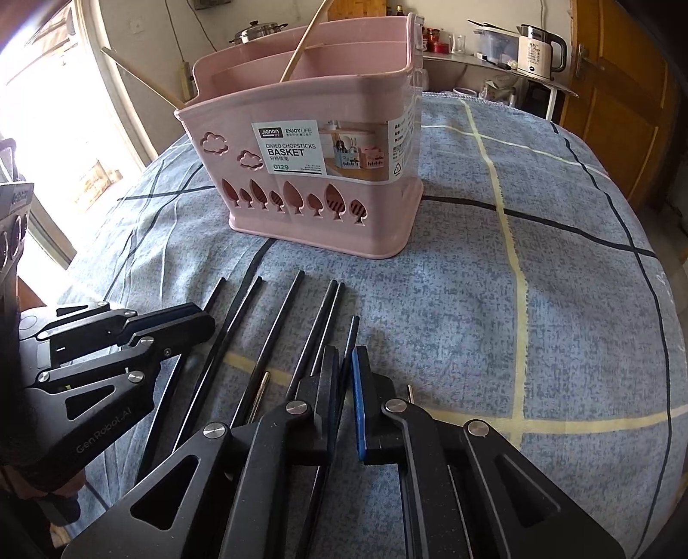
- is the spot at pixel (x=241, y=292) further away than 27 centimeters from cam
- no
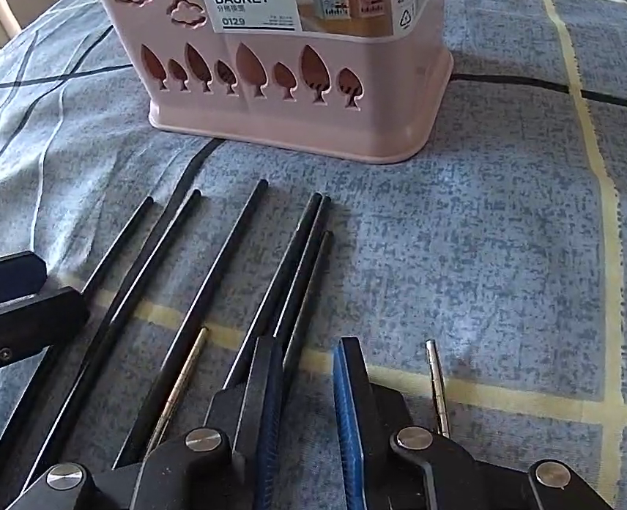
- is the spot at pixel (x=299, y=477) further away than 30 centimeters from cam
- no
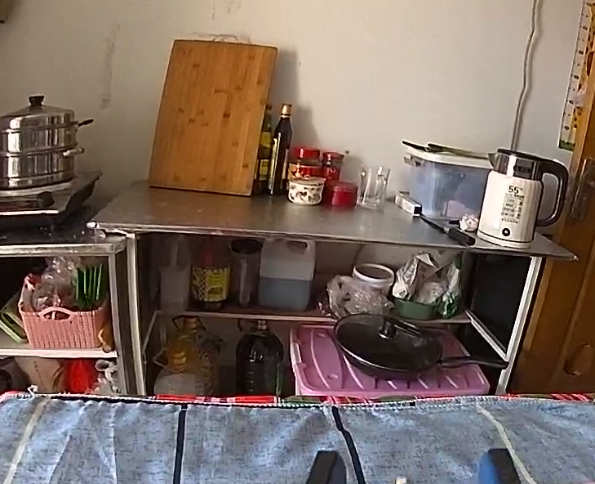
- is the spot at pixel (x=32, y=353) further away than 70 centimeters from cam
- yes
